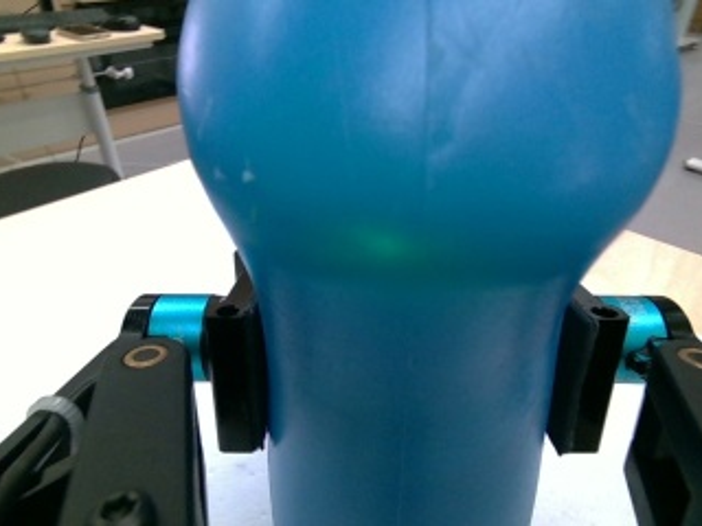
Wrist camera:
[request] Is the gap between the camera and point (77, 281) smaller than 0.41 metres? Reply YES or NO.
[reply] YES
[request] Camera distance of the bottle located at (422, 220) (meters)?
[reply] 0.055 metres
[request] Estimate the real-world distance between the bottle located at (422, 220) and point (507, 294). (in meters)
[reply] 0.017 metres
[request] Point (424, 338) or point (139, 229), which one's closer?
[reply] Point (424, 338)
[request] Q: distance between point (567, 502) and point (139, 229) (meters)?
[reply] 0.302 metres
